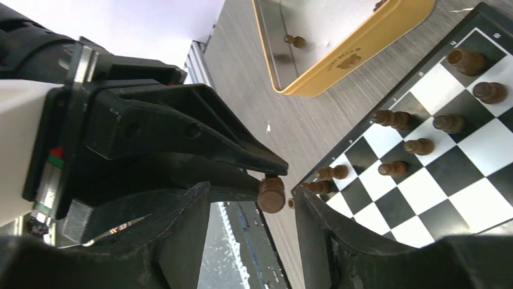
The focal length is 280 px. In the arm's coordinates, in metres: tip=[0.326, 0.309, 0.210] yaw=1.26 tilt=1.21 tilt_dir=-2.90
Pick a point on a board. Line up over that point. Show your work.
Board: at (461, 194)
Spot straight below the gripper: (250, 189)
Error right in the picture ≈ 0.035 m
Error up in the picture ≈ -0.009 m
Picture right, in the arm's axes = (cos(yaw), sin(yaw)) = (cos(1.26), sin(1.26)) = (0.306, 0.952)
Picture up, in the arm's axes = (-sin(yaw), cos(yaw)) = (-0.952, 0.306)
Move = error right × picture right + error up × picture up = 0.035 × (0.306, 0.952) + (-0.009) × (-0.952, 0.306) = (0.019, 0.031) m
Goal = tip + move = (0.326, 0.309) + (0.019, 0.031) = (0.345, 0.340) m
Length of the move = √(0.019² + 0.031²) = 0.036 m
Lined up before the move (within 0.02 m)? 0.036 ≥ 0.02, so no
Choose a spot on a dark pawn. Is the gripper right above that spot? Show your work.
Dark pawn: at (449, 123)
Spot straight below the gripper: (250, 189)
Error right in the picture ≈ 0.037 m
Error up in the picture ≈ 0.046 m
Picture right, in the arm's axes = (cos(yaw), sin(yaw)) = (cos(1.26), sin(1.26)) = (0.306, 0.952)
Picture up, in the arm's axes = (-sin(yaw), cos(yaw)) = (-0.952, 0.306)
Move = error right × picture right + error up × picture up = 0.037 × (0.306, 0.952) + 0.046 × (-0.952, 0.306) = (-0.032, 0.049) m
Goal = tip + move = (0.326, 0.309) + (-0.032, 0.049) = (0.294, 0.358) m
Length of the move = √((-0.032)² + 0.049²) = 0.059 m
Lined up (within 0.02 m)? 0.059 ≥ 0.02, so no
